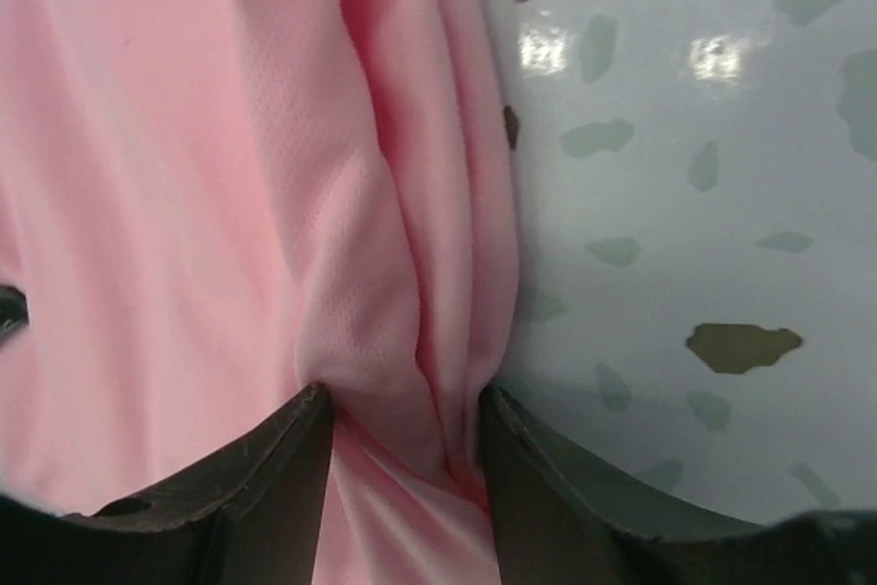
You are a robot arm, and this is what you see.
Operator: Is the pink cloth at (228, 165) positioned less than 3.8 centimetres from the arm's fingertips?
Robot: nope
